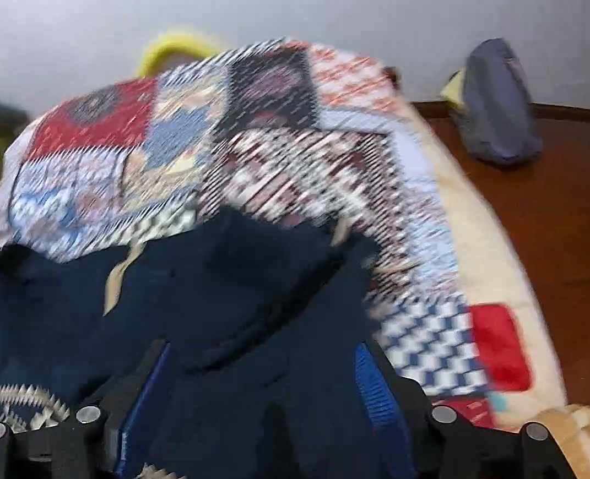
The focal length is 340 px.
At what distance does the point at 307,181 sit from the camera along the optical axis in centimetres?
37.7

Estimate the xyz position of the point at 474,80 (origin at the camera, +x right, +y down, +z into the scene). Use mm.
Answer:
(656, -578, 1010)

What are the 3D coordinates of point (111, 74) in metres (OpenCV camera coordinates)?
(-0.744, -0.708, 1.148)

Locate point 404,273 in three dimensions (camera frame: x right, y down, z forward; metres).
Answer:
(0.107, 0.032, 0.318)

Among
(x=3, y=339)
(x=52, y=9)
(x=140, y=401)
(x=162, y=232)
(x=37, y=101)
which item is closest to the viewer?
(x=140, y=401)

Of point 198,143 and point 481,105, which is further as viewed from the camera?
point 481,105

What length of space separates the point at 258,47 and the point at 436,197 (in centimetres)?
42.0

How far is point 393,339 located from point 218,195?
239 mm

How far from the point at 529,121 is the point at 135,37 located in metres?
1.50

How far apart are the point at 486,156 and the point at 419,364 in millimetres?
1047

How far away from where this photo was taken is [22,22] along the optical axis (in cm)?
85.1

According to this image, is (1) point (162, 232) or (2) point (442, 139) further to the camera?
(2) point (442, 139)

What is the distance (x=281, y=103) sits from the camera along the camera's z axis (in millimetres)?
428

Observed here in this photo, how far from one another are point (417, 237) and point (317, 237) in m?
0.15

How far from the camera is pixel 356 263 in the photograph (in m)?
0.23

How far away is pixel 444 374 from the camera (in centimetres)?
23.8

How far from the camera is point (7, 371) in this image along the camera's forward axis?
0.19 meters

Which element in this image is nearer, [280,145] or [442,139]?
[280,145]

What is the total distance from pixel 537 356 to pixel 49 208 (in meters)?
0.67

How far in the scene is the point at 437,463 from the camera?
0.190 ft

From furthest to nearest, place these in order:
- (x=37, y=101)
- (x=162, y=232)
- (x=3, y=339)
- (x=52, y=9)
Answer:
(x=37, y=101) → (x=52, y=9) → (x=162, y=232) → (x=3, y=339)

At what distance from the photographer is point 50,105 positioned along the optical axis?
47.37 inches

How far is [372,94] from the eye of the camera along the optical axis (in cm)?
47.0
